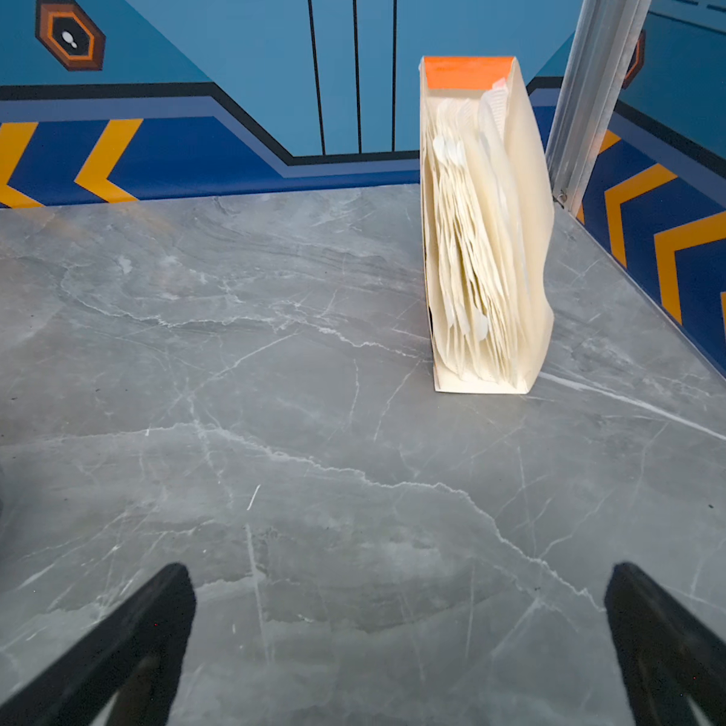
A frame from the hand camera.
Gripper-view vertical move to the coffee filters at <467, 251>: Up.
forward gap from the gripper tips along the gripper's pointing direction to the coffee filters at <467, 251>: 5.6 in.
